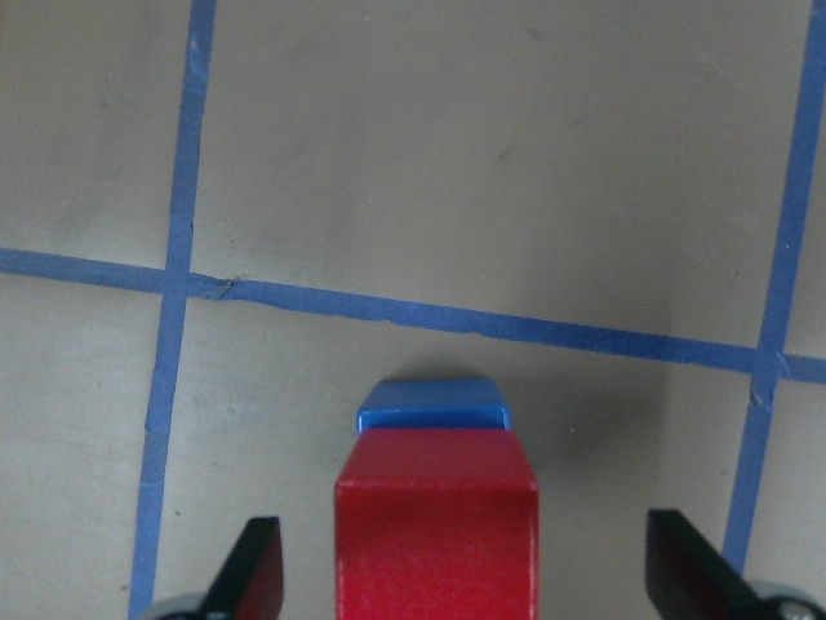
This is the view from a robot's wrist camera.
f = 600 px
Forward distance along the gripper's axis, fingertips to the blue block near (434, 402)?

0.045m

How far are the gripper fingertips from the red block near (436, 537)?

0.014m

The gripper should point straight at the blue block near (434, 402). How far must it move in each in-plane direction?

left: 0.006m, then up: 0.022m

